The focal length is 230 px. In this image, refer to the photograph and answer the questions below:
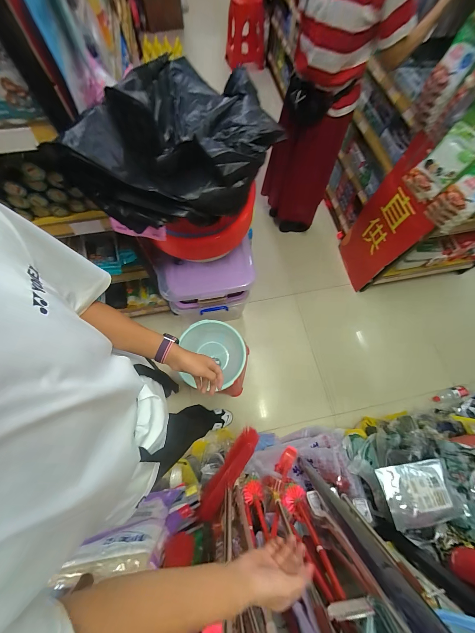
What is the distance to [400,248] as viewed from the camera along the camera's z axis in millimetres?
1246

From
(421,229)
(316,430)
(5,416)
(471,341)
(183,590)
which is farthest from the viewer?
(471,341)

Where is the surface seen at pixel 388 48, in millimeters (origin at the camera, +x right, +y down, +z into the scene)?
(575, -1021, 895)

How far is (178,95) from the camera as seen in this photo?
0.609 metres

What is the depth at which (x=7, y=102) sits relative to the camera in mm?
449

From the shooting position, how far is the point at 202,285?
1091 millimetres

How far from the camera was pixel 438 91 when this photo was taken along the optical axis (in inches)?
34.13

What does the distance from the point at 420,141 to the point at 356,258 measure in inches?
26.91

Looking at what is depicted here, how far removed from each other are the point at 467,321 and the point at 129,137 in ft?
8.639

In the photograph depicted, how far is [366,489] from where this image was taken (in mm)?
1011

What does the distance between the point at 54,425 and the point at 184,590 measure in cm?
33.1

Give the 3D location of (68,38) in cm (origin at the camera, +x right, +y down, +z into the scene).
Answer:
(-33.0, -54.6, 46.0)

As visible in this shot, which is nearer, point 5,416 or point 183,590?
point 5,416

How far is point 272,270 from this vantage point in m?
1.744

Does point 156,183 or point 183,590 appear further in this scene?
point 156,183

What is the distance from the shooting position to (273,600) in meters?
0.349

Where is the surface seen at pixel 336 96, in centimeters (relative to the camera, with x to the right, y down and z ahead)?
(41.4, -92.3, 98.5)

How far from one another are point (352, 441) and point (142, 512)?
91.4cm

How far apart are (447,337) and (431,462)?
1622 millimetres

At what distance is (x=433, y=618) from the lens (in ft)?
1.354

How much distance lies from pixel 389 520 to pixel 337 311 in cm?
121.0

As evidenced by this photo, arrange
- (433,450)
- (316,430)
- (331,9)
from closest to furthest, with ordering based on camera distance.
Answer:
(331,9) → (433,450) → (316,430)

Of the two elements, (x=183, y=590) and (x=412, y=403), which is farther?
(x=412, y=403)
